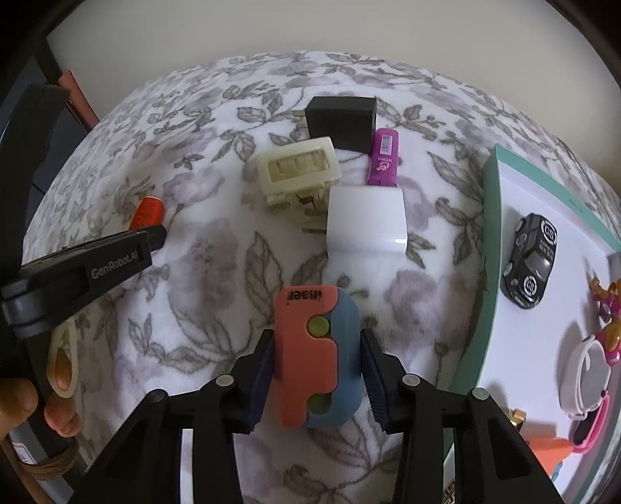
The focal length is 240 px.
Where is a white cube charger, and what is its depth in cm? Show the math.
Location: (365, 216)
Edges: (327, 220), (405, 219)
Apparent span = √((405 - 327)² + (220 - 219)²) = 78 px
Real span ≈ 4.1 cm
Depth = focal length × real span / apparent span = 240 × 4.1 / 78 = 12.6 cm
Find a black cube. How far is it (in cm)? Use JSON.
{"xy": [346, 119], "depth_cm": 14.5}
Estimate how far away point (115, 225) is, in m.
0.177
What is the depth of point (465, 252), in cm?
13.5
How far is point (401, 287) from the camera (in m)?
0.132
